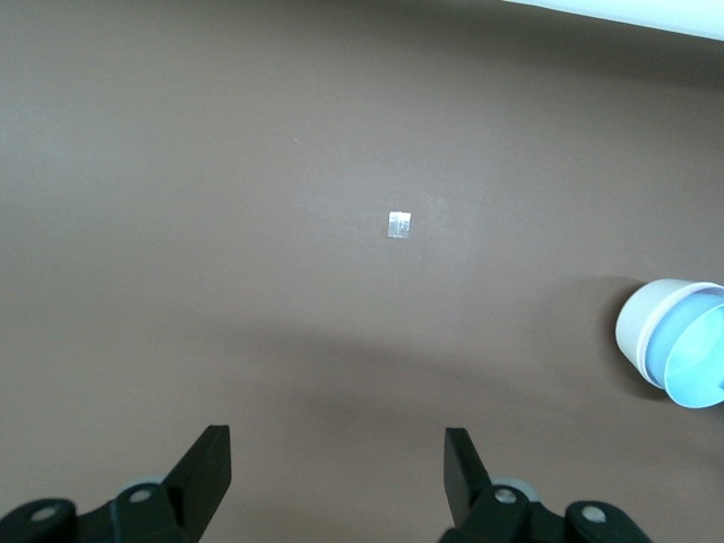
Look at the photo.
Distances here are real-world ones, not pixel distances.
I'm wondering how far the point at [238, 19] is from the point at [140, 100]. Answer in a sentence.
It's about 15.5 centimeters.
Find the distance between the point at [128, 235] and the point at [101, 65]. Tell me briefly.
Somewhere around 21.5 centimeters.
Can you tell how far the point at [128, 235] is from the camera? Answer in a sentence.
Its depth is about 54.3 centimeters.
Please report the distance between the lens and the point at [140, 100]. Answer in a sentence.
It's roughly 53.8 centimeters from the lens.
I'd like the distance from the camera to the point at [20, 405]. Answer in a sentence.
Its depth is about 55.9 centimeters.
